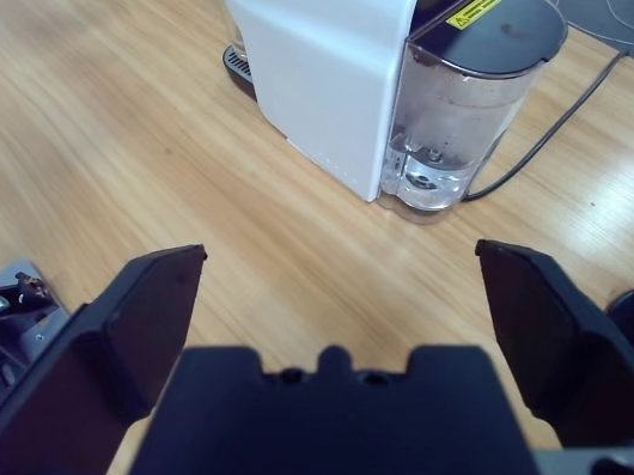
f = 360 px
At what distance from the camera does the point at (442,127) appear? Measure in cm. A rough figure will do.
About 25 cm from the camera.
What's the camera depth reading for the point at (60,22)? Measure in cm. A rough figure will do.
54 cm, roughly.
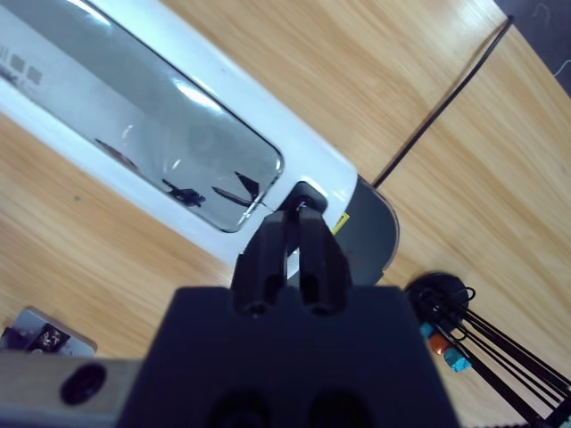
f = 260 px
At what distance from the camera does the point at (551,279) appear? Measure in cm. A rough figure will do.
About 42 cm from the camera.
What's the camera depth reading for the point at (546,302)? Measure in cm. A rough figure will do.
43 cm, roughly.
